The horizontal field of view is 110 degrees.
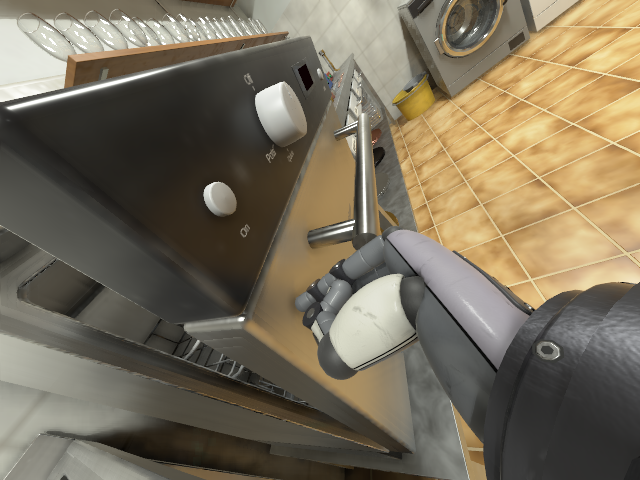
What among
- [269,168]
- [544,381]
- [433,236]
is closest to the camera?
[544,381]

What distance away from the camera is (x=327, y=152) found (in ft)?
1.040

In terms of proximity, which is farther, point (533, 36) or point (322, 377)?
point (533, 36)

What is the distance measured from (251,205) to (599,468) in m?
0.133

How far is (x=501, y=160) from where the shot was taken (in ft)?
4.177

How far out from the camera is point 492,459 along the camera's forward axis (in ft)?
0.139

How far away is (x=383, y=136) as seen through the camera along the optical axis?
203.6 cm

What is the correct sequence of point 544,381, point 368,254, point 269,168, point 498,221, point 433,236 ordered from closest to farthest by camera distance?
point 544,381 < point 368,254 < point 269,168 < point 498,221 < point 433,236

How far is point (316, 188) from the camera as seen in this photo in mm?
243

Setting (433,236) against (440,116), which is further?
(440,116)

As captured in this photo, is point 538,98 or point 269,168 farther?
point 538,98

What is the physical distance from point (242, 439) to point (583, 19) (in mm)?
2989

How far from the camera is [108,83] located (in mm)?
76

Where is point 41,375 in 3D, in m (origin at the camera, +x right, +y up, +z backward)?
(-0.384, -0.187, -0.311)

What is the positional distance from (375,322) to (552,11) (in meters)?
2.915

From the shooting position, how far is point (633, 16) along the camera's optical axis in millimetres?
1229

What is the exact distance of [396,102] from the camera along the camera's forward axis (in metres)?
2.359

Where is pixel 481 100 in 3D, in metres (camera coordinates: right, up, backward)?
(1.263, 1.091, -1.759)

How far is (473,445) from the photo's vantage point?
0.694 metres

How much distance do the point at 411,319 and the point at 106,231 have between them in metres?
0.103

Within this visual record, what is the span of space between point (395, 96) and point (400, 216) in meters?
2.179

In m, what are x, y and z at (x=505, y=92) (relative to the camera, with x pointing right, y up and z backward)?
(1.330, 1.057, -1.612)

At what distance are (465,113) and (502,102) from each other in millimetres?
268
